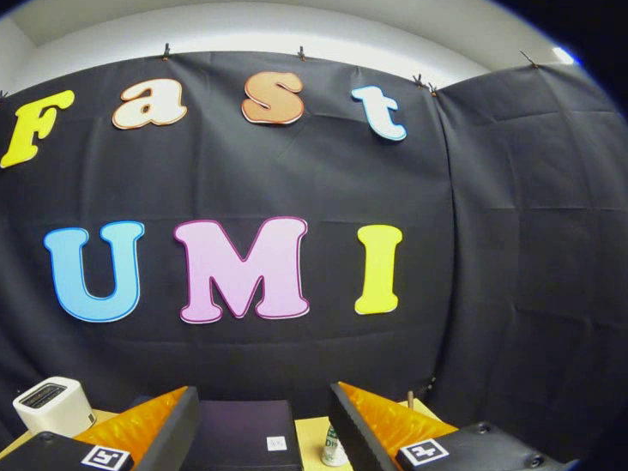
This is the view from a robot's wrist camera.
<question>Any idea how far the black toaster oven at pixel (x=244, y=450) is from the white pop-up toaster at pixel (x=54, y=405) (cm)? No need to be exact.</question>
<answer>Around 48 centimetres</answer>
<question>In terms of distance from the camera, does the surface at (x=148, y=124) exceed the white pop-up toaster at pixel (x=54, y=405)? Return a boolean.</question>
<answer>True</answer>
<question>Say the depth of the black toaster oven at pixel (x=244, y=450). (in cm) No need to be exact.</question>
<answer>Around 29 centimetres</answer>
<question>Is the surface at (x=173, y=304) nearer to the point the photo was taken from than the surface at (x=437, y=147)? Return a boolean.</question>
<answer>True</answer>
<question>Tell me the distance between the camera and the surface at (x=45, y=153). (in cm) No need to be exact.</question>
<answer>Around 57 centimetres</answer>
<question>Please give distance of the surface at (x=173, y=304) from the surface at (x=437, y=147). (in cm) No need to be exact.</question>
<answer>Around 109 centimetres</answer>
<question>What depth does the camera see the surface at (x=245, y=395) at (cm)? No need to be exact.</question>
<answer>Around 71 centimetres</answer>
<question>How far away does the surface at (x=338, y=293) sit from the point where this was shot (cm)? No need to be exact.</question>
<answer>Around 83 centimetres</answer>
